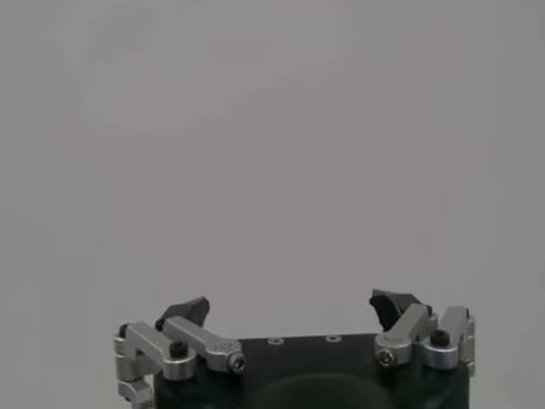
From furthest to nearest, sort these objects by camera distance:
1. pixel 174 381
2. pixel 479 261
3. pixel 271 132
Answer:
pixel 271 132 > pixel 479 261 > pixel 174 381

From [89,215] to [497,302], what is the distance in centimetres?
48.1

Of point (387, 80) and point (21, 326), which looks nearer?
point (387, 80)

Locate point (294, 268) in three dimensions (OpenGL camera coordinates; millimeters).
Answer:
(26, -75, -468)

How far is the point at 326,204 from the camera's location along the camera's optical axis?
1.510 feet

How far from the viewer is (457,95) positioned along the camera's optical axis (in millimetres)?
409

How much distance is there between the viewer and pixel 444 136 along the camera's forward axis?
41.4 cm

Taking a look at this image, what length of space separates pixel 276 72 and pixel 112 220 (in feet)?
0.89

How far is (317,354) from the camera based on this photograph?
0.15m

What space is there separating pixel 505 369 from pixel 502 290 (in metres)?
0.08

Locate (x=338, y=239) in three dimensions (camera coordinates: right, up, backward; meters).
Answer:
(0.075, -0.040, -0.458)

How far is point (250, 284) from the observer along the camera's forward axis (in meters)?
0.47

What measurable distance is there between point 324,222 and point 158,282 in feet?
0.71

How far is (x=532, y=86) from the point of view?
387mm

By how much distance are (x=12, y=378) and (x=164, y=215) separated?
0.31 metres

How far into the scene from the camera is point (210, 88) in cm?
47.5

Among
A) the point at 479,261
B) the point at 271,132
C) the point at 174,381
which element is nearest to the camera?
the point at 174,381

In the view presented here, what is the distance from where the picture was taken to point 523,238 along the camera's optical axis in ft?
1.29

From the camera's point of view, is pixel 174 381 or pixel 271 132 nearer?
pixel 174 381

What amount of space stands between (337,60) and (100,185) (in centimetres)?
32.2

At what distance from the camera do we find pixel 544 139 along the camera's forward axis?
38.3 cm

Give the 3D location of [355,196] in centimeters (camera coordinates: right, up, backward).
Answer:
(9.3, 0.9, -45.0)

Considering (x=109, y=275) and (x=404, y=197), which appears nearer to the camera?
(x=404, y=197)
